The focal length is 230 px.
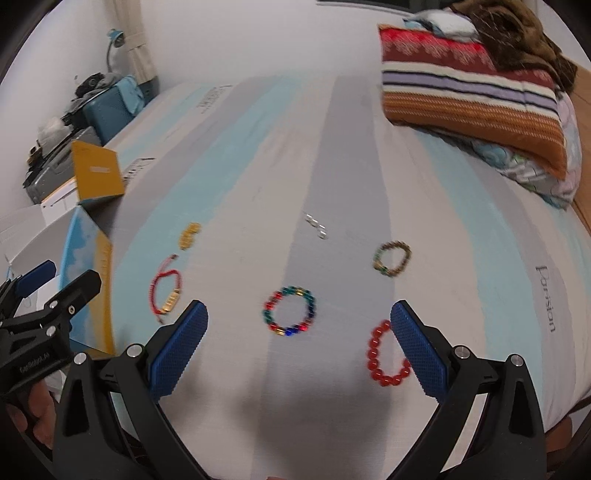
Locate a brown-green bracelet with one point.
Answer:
(392, 257)

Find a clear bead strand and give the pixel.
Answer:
(317, 224)

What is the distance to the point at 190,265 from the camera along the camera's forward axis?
309mm

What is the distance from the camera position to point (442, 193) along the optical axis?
407mm

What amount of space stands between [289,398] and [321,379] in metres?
0.04

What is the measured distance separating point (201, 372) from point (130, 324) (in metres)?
0.14

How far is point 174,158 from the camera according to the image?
53.0 cm

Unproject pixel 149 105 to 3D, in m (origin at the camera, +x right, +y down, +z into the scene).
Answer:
(-0.815, -0.724, 0.857)

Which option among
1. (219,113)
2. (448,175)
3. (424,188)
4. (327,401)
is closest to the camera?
(327,401)

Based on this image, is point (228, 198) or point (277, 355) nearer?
point (277, 355)

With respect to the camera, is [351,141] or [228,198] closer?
[228,198]

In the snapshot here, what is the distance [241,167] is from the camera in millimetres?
469

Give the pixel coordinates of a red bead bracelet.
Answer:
(384,354)

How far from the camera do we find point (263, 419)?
0.19 m

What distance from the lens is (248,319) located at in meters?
0.26

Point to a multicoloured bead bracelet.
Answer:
[290, 311]

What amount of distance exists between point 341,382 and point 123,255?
15.95 inches

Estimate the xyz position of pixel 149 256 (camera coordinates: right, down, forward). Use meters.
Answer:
(-0.254, 0.026, 0.320)

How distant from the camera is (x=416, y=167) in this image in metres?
0.47

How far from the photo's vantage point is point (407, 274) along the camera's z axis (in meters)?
0.29

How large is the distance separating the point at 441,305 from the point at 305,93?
843 mm
